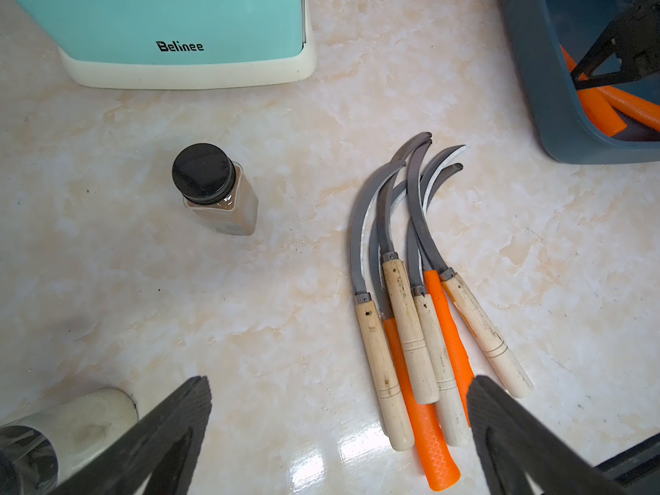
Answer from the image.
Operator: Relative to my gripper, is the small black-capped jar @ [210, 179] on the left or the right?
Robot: Measured against the claw, the small black-capped jar @ [210, 179] lies left.
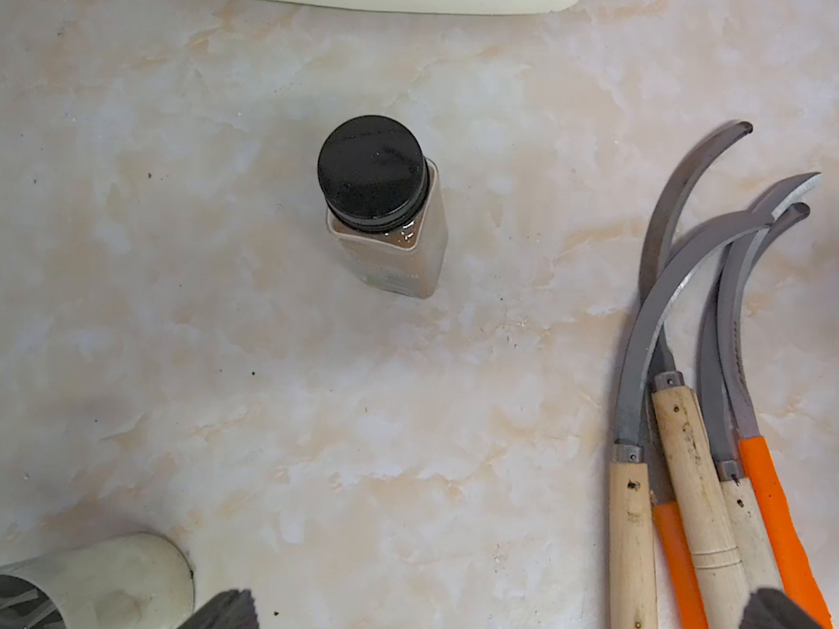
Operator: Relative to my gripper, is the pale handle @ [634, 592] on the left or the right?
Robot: Measured against the claw, the pale handle @ [634, 592] lies right.
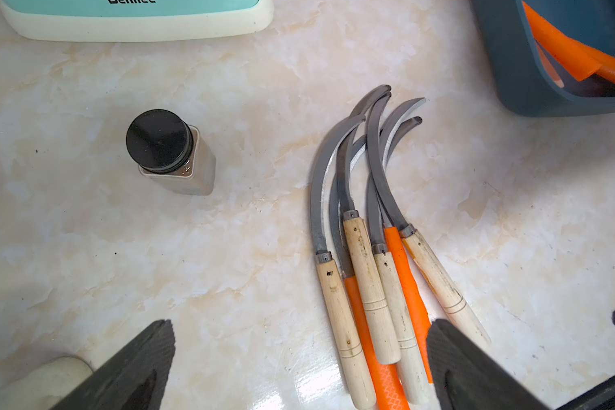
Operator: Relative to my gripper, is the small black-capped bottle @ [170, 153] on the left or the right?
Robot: Measured against the claw, the small black-capped bottle @ [170, 153] lies left.
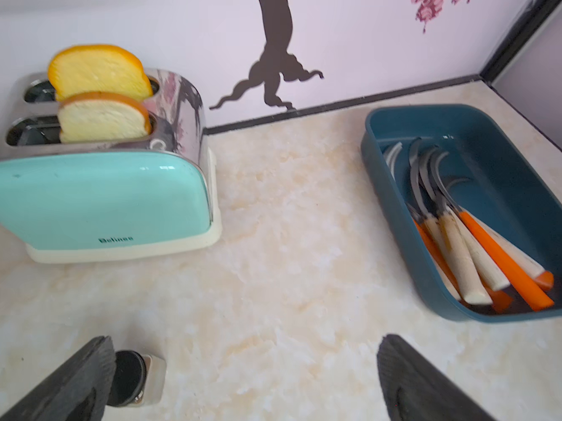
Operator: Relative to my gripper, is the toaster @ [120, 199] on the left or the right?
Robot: Measured against the claw, the toaster @ [120, 199] lies left.
